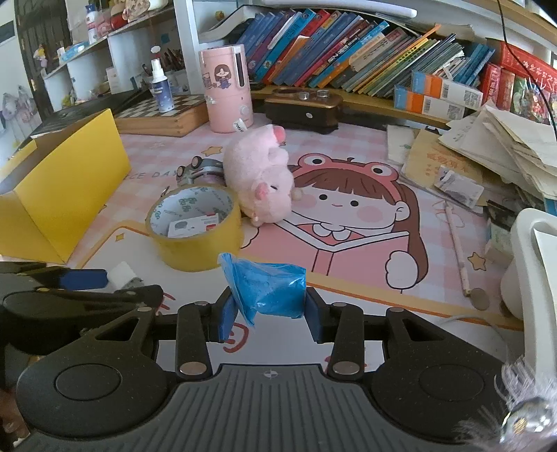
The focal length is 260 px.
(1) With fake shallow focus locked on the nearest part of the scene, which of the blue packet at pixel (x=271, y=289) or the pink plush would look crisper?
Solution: The blue packet
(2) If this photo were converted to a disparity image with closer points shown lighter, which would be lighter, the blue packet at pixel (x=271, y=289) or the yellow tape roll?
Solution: The blue packet
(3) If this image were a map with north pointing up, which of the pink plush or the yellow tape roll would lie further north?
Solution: The pink plush
